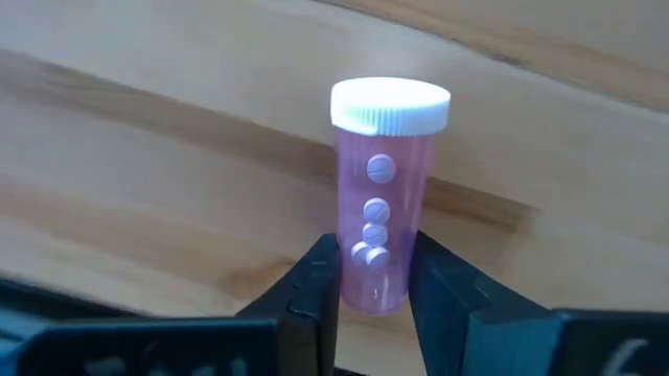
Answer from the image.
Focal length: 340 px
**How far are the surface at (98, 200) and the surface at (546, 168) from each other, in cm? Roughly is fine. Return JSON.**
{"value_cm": 14}

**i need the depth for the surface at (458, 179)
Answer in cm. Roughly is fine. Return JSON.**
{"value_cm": 10}

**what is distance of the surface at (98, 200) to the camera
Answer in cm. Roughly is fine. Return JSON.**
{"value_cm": 11}

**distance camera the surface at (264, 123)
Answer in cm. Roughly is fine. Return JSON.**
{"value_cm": 10}

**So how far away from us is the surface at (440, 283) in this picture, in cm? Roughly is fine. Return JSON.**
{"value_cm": 7}

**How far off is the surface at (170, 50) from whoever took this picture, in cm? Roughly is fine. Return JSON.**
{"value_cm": 9}

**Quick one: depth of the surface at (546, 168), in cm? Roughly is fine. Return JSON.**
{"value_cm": 10}

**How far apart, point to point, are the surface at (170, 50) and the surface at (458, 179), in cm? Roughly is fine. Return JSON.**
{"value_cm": 9}

